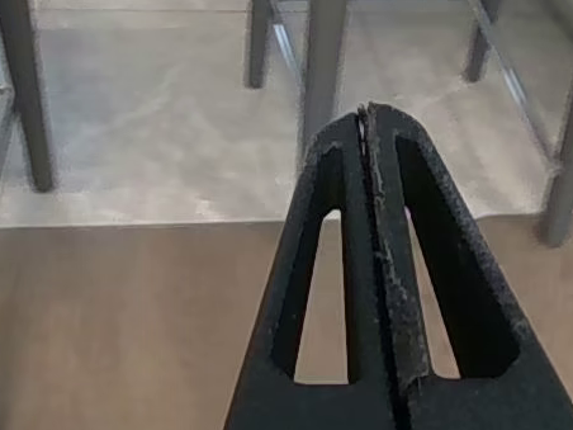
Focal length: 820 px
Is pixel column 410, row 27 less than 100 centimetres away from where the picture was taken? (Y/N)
N
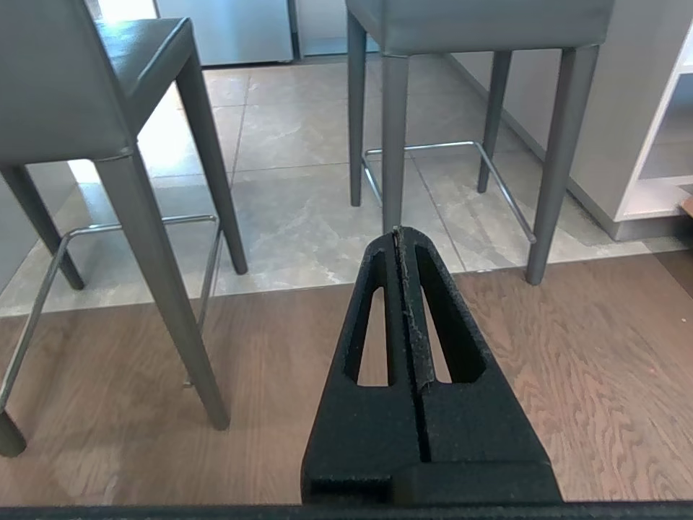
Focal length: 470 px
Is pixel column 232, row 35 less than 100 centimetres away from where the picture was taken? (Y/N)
N
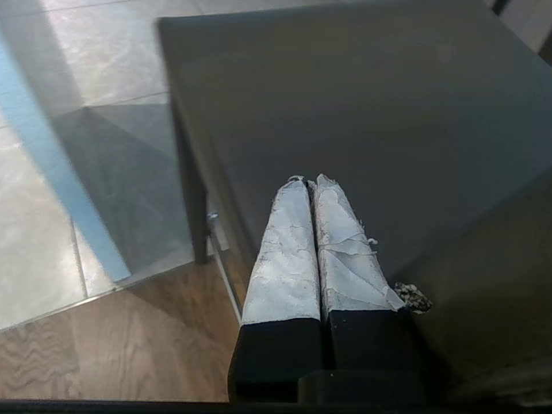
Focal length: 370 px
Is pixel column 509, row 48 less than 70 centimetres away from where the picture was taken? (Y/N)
Y
